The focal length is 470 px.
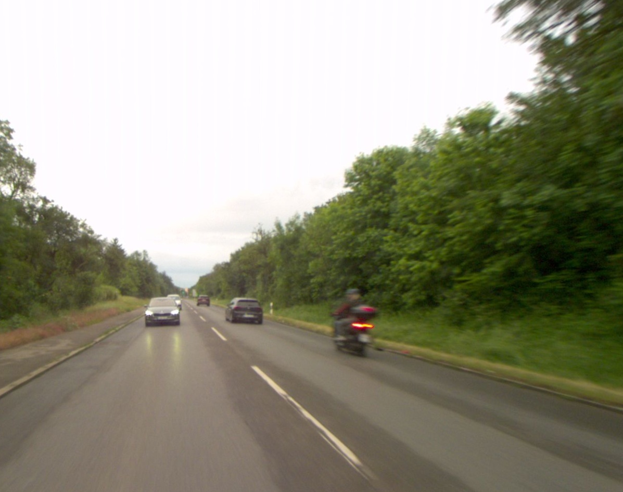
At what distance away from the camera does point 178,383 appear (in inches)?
327

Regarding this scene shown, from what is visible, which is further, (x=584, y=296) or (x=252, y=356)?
(x=584, y=296)

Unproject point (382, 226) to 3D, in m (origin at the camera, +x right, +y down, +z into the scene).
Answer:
(3.25, -0.91, 27.21)

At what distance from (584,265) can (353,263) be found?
13.1m

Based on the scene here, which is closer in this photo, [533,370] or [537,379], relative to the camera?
[537,379]

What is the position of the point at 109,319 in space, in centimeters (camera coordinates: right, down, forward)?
(-1246, 445, 2709)

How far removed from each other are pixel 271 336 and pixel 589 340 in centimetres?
943

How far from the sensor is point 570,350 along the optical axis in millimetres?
12141

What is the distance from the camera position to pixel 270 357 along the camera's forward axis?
1240 centimetres

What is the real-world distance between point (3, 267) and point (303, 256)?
27.1m

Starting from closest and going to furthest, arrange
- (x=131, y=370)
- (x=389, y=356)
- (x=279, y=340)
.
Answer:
1. (x=131, y=370)
2. (x=389, y=356)
3. (x=279, y=340)

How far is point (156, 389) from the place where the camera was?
7.62 m

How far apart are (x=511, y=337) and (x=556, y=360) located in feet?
6.58

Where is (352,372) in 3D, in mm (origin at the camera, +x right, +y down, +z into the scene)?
(768, 2722, 10644)

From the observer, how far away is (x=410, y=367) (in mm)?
11680

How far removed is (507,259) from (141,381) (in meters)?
12.2

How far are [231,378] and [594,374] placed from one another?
24.1 feet

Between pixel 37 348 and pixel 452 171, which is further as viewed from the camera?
pixel 452 171

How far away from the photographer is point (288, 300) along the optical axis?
41.8 meters

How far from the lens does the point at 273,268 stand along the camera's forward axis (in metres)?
50.5

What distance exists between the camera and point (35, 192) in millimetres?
31250

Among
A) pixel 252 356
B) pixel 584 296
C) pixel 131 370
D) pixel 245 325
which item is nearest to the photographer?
pixel 131 370

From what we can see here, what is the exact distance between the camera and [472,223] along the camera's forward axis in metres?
17.0
